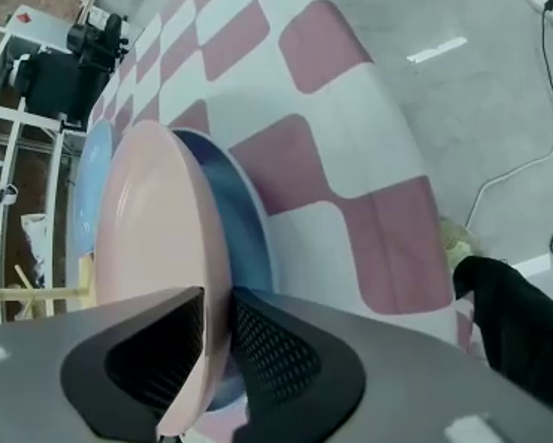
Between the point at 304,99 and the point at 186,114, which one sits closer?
the point at 304,99

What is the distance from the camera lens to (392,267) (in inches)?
4.79

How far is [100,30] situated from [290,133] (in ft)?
8.259

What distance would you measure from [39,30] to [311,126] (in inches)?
125.30

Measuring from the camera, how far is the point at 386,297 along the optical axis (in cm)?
12.3

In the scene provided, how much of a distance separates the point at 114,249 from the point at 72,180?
2695 mm

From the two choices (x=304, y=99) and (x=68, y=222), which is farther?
(x=68, y=222)

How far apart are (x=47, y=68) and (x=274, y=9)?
2.332 metres

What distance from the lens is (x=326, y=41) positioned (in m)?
0.130

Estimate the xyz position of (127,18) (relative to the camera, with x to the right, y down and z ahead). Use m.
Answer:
(-2.184, -3.172, 2.123)

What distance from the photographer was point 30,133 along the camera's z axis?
4.491 ft

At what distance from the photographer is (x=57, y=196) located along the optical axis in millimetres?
1683

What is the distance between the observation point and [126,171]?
0.151m

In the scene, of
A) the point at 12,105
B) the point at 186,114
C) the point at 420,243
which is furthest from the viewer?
the point at 12,105

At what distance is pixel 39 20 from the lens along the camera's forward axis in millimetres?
933

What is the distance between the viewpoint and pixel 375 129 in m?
0.122

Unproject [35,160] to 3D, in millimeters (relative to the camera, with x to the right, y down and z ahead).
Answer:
(-2509, -538, 1455)
